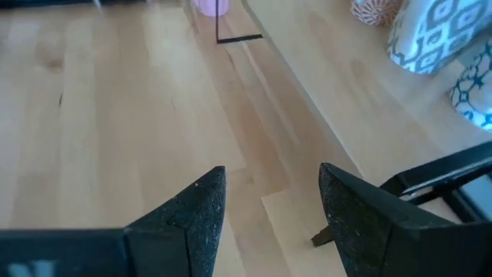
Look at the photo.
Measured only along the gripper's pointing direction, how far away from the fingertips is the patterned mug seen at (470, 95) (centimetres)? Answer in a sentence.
To be level with the patterned mug seen at (470, 95), the gripper must still advance 12.1 centimetres.

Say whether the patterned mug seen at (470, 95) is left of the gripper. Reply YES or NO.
NO

